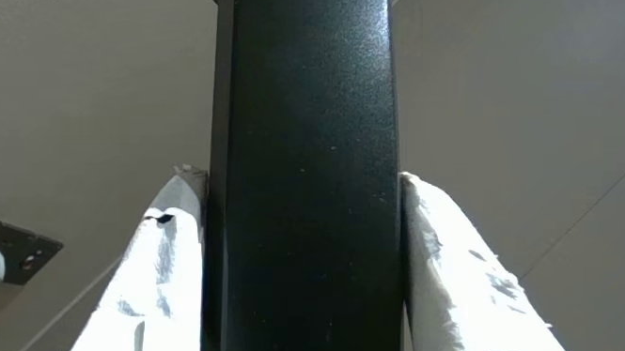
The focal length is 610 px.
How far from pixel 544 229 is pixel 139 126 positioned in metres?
0.644

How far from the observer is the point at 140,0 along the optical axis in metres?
0.651

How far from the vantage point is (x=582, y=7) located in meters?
1.087

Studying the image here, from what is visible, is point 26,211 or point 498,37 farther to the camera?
point 498,37

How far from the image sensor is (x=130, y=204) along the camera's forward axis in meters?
0.966

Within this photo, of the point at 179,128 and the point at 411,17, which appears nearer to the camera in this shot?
the point at 179,128

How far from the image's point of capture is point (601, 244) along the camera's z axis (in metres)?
0.999

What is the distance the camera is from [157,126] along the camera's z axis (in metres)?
0.865

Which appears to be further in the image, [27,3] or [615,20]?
[615,20]

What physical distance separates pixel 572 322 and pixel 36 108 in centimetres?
82.4

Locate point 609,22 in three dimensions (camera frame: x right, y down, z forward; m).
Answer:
(0.476, -0.244, 1.077)

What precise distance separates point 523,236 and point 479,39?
0.337m

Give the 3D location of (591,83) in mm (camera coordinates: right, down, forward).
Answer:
(444, -144, 1058)

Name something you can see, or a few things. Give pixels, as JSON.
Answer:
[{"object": "phone handset", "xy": [304, 206]}]

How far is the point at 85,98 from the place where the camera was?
0.691 meters

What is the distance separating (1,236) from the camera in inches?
29.11

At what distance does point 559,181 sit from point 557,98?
13.8cm

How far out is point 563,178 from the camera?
102.7 cm
